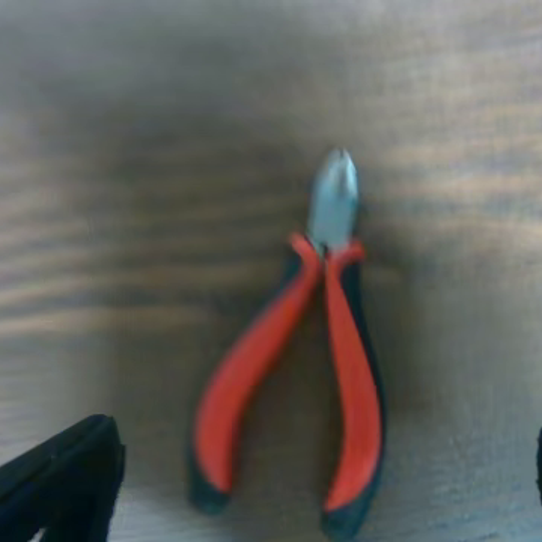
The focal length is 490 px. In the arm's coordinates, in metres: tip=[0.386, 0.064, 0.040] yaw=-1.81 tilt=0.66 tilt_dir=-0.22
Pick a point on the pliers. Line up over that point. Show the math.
Pliers: pixel (325, 250)
Spot straight below the gripper: (330, 420)
Offset right in the picture ≈ -0.002 m
Offset up in the picture ≈ 0.051 m
Picture right, in the arm's axes = (cos(yaw), sin(yaw)) = (cos(-1.81), sin(-1.81)) = (-0.237, -0.972)
Picture up, in the arm's axes = (-sin(yaw), cos(yaw)) = (0.972, -0.237)
Move = offset right · picture right + offset up · picture up = -0.002 · (-0.237, -0.972) + 0.051 · (0.972, -0.237) = (0.050, -0.010) m
New position = tip + move = (0.386, 0.064) + (0.050, -0.010) = (0.436, 0.054) m
Length of the move = √(0.050² + (-0.010)²) = 0.051 m
Lined up before the move (within 0.02 m)? 0.051 ≥ 0.02, so no
